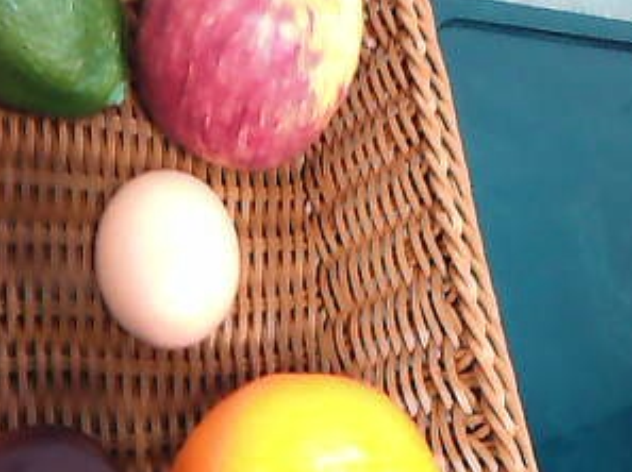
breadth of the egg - 43 mm
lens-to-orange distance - 250 mm
